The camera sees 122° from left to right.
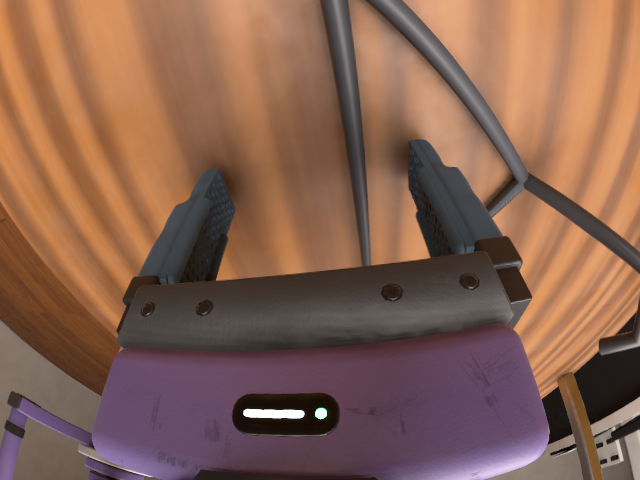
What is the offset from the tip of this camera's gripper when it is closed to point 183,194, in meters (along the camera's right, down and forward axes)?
(-0.078, 0.006, 0.014)

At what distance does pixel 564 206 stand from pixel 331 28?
0.14m

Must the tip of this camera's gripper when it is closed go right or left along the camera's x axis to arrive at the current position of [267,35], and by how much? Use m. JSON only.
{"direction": "left", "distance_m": 0.020}

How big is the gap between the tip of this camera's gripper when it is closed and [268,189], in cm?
3.0

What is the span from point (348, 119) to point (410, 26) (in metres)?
0.05

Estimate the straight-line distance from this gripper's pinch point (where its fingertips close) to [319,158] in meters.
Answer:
0.009

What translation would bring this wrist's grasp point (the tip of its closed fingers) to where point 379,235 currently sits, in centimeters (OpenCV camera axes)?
(4.0, 3.0, 3.6)

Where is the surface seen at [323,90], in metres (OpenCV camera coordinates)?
(0.002, -0.068, 0.126)

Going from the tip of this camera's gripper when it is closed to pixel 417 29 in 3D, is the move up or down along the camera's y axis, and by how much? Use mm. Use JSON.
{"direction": "up", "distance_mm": 51}

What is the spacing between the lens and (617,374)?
1293 millimetres

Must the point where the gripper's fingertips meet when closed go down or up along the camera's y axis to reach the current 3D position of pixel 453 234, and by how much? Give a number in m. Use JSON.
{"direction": "down", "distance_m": 0.031}

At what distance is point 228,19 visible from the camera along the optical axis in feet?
0.33

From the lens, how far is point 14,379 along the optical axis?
90.47 inches

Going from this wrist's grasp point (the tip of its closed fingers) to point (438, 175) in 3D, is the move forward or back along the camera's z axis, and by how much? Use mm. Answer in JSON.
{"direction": "back", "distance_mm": 42}

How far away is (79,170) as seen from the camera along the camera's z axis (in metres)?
0.15

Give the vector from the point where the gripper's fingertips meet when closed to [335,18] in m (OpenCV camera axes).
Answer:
(0.008, -0.053, -0.056)

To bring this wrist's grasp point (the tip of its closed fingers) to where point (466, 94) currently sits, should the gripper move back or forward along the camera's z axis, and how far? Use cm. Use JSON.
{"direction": "back", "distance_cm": 3.7}

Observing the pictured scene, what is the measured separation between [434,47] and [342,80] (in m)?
0.04

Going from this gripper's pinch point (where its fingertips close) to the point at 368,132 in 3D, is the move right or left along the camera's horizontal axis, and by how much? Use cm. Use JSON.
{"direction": "right", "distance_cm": 2.6}

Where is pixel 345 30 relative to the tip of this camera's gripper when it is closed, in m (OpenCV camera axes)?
(0.012, -0.049, -0.052)
